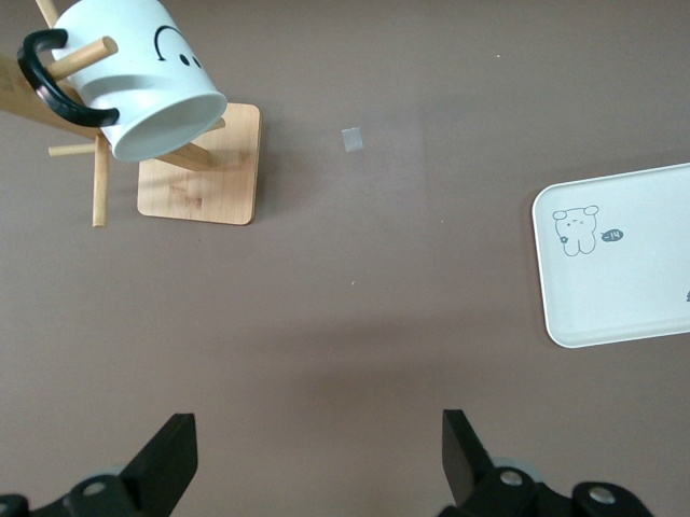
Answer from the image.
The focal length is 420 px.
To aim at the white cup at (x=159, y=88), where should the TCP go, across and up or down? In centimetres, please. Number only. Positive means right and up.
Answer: [-11.8, 16.9]
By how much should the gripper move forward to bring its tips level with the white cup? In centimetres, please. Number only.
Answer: 13.1
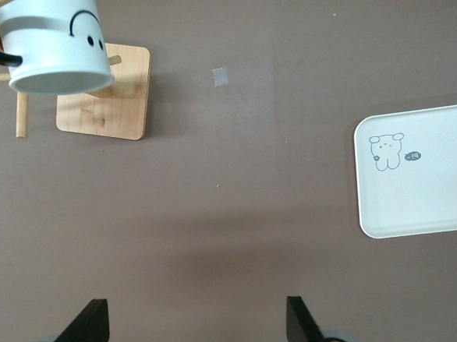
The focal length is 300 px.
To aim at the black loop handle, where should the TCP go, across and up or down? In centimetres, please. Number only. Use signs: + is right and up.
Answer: [-16.7, 16.0]
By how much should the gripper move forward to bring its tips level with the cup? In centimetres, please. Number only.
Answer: 10.4
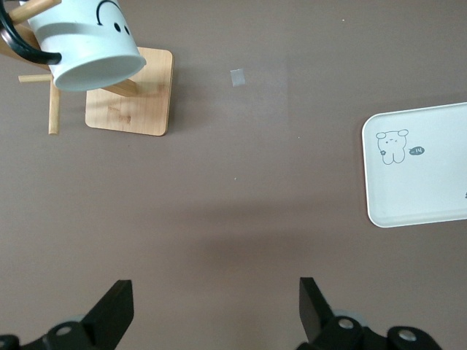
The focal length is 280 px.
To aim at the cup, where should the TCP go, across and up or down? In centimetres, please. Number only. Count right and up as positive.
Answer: [-12.9, 18.3]
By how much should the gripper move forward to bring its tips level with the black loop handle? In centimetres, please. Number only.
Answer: 9.3
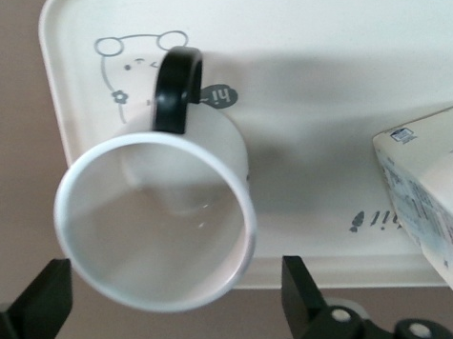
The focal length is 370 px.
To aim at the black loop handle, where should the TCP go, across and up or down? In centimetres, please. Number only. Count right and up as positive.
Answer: [0.1, 8.5]
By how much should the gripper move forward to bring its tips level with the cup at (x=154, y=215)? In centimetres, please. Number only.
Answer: 8.5
